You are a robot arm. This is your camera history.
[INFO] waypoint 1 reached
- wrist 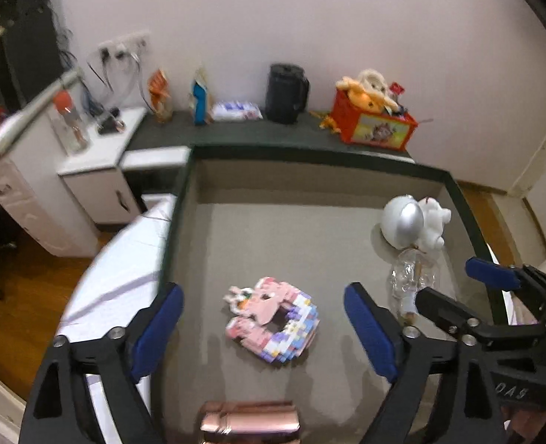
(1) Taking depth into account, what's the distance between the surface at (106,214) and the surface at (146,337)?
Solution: around 1015 millimetres
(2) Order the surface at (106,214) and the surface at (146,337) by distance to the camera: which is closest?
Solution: the surface at (146,337)
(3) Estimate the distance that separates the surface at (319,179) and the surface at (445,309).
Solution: around 157 millimetres
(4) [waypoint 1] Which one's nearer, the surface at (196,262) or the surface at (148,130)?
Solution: the surface at (196,262)
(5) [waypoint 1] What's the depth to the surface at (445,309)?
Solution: around 97 millimetres
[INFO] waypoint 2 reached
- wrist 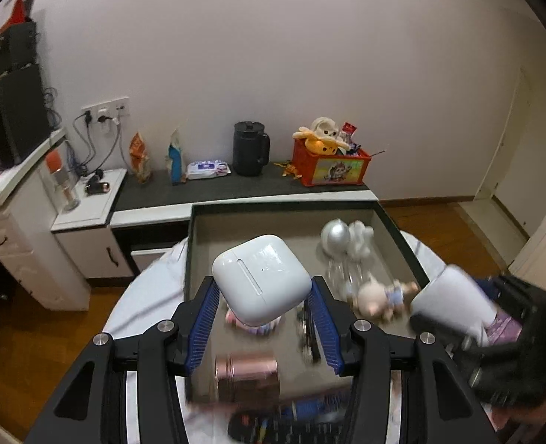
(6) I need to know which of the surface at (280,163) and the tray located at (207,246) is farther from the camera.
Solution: the surface at (280,163)
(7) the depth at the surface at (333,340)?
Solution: around 73 millimetres
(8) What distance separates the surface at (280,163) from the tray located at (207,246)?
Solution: around 905 millimetres
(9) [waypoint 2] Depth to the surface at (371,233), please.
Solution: around 289 millimetres
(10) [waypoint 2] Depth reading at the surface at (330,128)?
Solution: around 862 millimetres
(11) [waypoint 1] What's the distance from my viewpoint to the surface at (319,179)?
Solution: around 212 millimetres
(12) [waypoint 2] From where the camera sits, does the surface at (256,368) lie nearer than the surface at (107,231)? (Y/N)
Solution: Y
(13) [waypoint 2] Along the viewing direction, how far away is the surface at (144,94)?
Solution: around 740 millimetres
